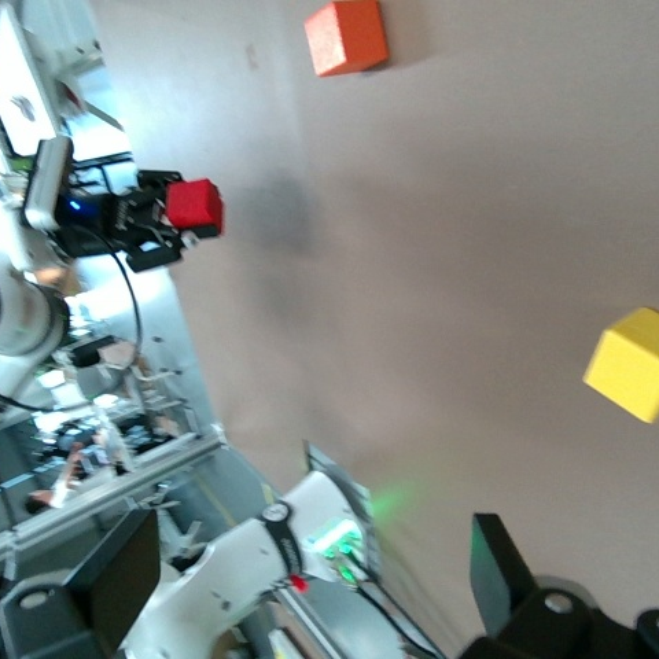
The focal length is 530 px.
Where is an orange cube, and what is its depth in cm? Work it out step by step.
Pixel: (345, 33)
Edge pixels: (309, 44), (383, 28)
Span in the image = √((383 - 309)² + (44 - 28)²) = 76 px
Actual span ≈ 6.7 cm
Distance from the camera = focal length × actual span / span in the image = 530 × 6.7 / 76 = 46.7 cm
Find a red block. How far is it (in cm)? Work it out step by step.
Pixel: (195, 206)
Edge pixels: (166, 207), (223, 207)
Span in the image = 223 - 166 = 57 px
Actual span ≈ 5.8 cm
Distance from the camera = focal length × actual span / span in the image = 530 × 5.8 / 57 = 53.9 cm
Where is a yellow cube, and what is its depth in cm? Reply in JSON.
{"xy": [647, 363], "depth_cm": 32.0}
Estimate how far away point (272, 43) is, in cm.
61.1
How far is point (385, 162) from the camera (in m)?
0.530
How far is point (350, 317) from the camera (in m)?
0.684
